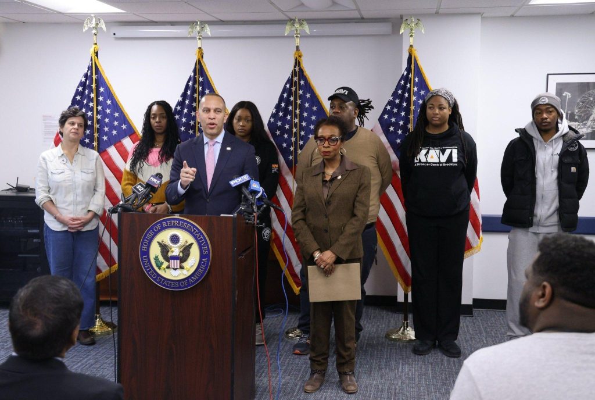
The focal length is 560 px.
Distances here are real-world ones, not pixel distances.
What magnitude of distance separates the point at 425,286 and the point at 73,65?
407cm

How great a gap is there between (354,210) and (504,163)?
142 centimetres

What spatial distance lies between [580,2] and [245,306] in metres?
3.75

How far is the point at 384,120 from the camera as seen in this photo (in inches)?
176

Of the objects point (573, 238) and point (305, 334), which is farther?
point (305, 334)

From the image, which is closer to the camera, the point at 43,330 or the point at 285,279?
the point at 43,330

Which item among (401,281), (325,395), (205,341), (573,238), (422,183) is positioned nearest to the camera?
(573,238)

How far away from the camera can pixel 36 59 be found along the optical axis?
564 cm

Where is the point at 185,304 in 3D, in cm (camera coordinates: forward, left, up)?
(264, 53, -49)

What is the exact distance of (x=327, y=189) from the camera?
10.9ft

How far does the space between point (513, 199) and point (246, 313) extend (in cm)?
211

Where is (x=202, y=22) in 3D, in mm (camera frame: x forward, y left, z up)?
(5117, 872, 1628)

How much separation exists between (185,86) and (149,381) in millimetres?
3101

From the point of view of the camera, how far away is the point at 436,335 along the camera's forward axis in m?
4.07

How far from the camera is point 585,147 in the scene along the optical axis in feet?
16.4

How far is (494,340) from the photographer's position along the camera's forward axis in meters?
4.32

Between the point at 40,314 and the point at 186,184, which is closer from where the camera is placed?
the point at 40,314

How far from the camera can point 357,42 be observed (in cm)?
527

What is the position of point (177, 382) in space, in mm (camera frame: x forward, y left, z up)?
(2652, 571, -866)

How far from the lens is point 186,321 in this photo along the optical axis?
265cm

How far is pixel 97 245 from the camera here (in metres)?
4.36

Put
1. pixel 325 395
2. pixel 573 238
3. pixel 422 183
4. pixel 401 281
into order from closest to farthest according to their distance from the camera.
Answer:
pixel 573 238 < pixel 325 395 < pixel 422 183 < pixel 401 281

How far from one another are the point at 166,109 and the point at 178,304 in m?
2.11
